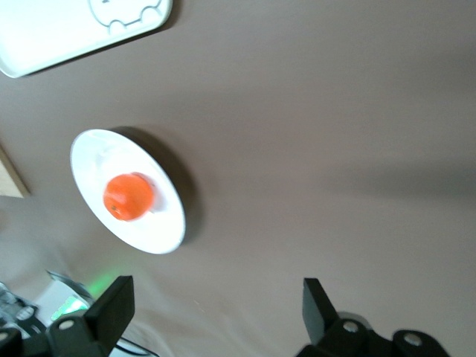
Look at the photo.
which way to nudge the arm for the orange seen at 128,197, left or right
Left

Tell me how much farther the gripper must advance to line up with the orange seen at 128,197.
23.6 centimeters

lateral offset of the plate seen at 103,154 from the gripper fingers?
19.8 centimeters to the left

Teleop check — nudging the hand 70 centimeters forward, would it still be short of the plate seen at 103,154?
No

